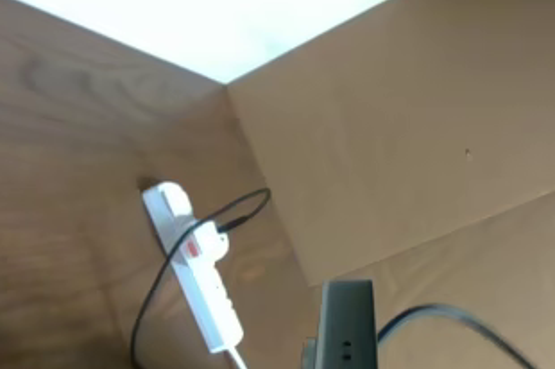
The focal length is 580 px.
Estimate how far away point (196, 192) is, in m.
0.813
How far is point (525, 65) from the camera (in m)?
0.956
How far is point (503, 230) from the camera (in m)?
1.003
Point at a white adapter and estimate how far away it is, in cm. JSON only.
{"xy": [201, 251], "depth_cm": 66.2}
